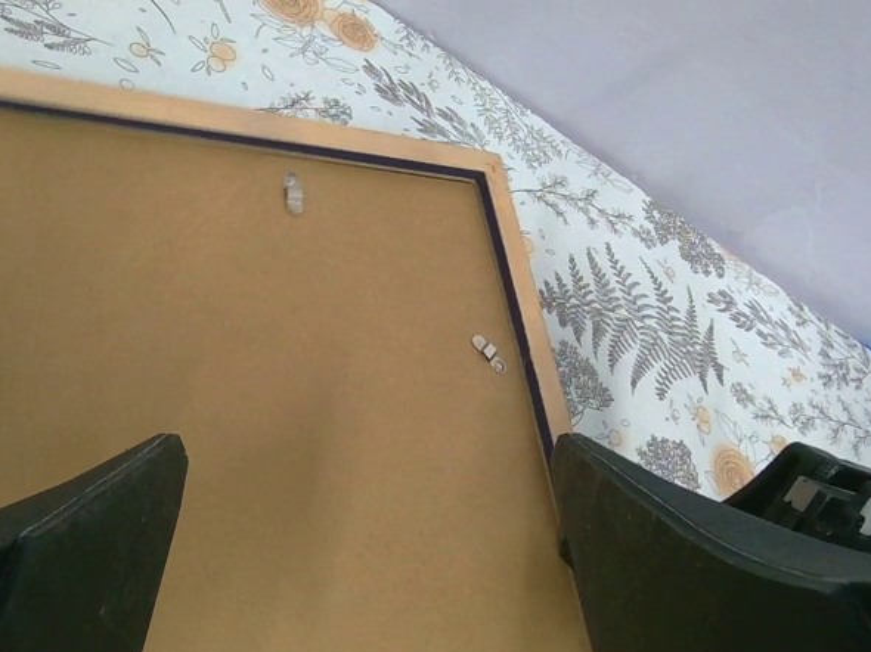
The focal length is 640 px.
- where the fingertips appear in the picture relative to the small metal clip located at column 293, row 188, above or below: below
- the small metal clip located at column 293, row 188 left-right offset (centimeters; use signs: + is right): -4.0
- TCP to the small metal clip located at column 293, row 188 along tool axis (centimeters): 17.7
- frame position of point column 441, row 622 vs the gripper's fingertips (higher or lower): lower
